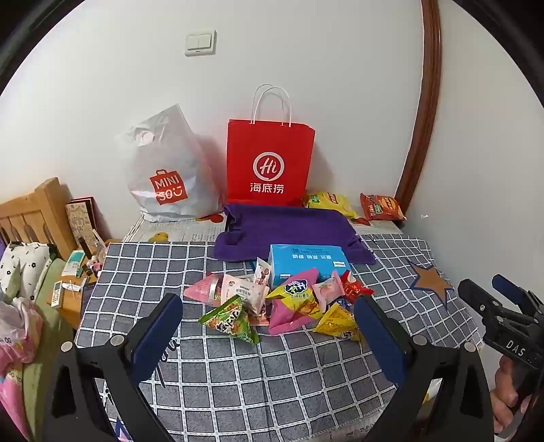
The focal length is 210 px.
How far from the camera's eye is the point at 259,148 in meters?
0.52

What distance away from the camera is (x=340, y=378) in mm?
254

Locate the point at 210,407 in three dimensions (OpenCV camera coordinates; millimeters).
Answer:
(-79, 233, 205)

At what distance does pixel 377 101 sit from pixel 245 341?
2.559 ft

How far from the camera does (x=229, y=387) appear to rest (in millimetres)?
236

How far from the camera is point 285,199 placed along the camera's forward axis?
60.8cm

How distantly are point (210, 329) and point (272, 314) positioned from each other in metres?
0.10

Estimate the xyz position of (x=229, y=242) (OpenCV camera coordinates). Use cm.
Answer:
(-8.6, 1.4, 45.9)

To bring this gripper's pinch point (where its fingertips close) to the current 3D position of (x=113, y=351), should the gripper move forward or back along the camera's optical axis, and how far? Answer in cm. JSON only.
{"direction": "back", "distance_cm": 7.7}

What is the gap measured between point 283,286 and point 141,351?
28.7cm

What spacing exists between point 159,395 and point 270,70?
765 mm

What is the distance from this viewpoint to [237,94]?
50.0 centimetres

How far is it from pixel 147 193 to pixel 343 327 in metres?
0.56

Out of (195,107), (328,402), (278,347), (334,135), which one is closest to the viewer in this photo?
(328,402)

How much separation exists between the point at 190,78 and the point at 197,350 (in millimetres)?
662

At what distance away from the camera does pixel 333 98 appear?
0.53 m

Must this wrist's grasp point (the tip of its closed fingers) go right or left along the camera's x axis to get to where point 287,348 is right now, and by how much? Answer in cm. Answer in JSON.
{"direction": "right", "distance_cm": 3.0}

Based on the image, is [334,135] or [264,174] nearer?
[264,174]

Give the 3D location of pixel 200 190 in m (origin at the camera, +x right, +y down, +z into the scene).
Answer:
(-0.181, -0.121, 0.530)

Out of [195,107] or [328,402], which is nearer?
[328,402]

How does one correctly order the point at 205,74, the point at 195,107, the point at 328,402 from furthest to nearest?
the point at 195,107, the point at 205,74, the point at 328,402

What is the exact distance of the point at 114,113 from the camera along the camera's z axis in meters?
0.45

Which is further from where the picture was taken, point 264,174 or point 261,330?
point 264,174

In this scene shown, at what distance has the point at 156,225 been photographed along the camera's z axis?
0.54 metres

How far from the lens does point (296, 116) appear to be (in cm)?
56.2

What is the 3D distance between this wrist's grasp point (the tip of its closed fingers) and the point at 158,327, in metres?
0.07

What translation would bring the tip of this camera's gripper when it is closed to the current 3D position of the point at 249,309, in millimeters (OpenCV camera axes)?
(-31, 83, 192)
